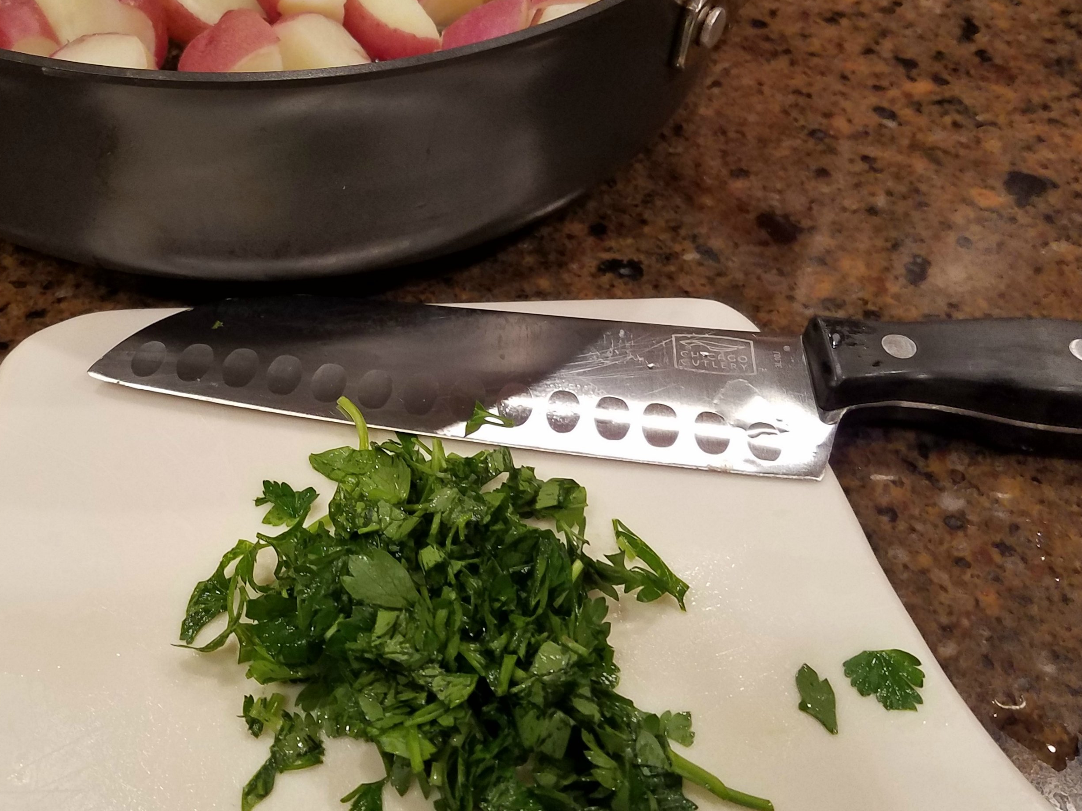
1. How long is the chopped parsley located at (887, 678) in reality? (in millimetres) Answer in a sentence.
The real-world length of the chopped parsley located at (887, 678) comes to approximately 18 mm.
